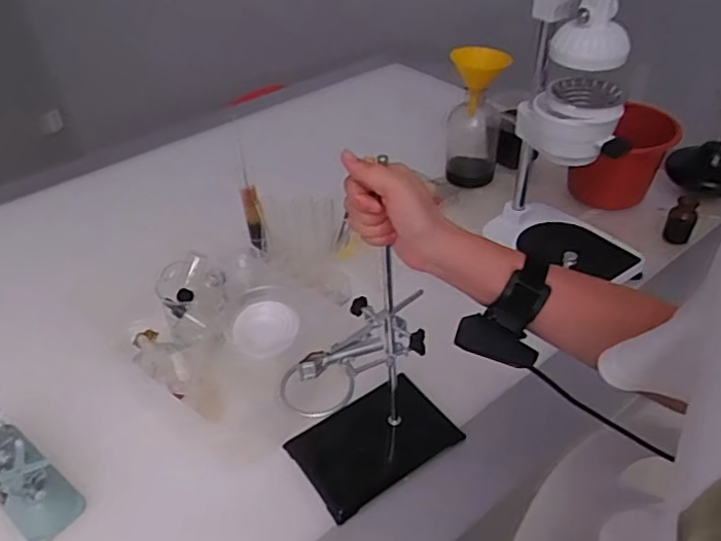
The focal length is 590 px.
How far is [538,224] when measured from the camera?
1.089 meters

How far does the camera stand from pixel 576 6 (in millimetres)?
818

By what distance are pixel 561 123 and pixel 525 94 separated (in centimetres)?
61.6

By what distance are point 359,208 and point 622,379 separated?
26.3 centimetres

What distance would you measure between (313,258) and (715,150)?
0.814m

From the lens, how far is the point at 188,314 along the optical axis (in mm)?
848

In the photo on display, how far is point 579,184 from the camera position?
44.72 inches

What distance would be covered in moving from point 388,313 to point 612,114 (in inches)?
17.78

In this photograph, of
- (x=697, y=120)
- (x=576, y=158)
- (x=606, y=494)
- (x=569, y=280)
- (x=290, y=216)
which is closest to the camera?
(x=569, y=280)

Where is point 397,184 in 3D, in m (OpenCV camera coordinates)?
(0.032, -0.074, 0.509)

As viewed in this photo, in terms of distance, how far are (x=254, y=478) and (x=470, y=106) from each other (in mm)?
826

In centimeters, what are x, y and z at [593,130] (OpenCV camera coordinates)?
(33.3, -20.1, 84.4)

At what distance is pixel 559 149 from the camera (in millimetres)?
906

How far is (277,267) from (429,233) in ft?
1.845

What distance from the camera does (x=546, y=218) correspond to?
3.604 ft

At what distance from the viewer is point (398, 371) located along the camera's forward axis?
33.07 inches

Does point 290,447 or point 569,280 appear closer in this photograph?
point 569,280

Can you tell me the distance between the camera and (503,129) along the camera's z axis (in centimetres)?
125.8

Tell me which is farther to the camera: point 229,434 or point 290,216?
point 290,216

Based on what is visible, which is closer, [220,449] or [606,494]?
[606,494]

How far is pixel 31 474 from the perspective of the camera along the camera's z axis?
2.217ft

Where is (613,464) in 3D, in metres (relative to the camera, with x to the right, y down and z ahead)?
(0.292, 0.224, 0.682)

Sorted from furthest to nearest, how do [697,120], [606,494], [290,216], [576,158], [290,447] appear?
[697,120] > [290,216] > [576,158] > [290,447] > [606,494]
